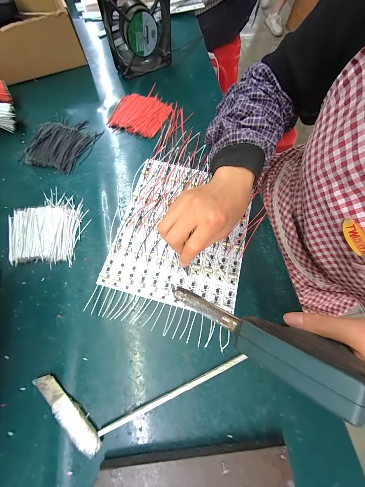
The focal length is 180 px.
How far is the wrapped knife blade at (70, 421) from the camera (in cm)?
20.7
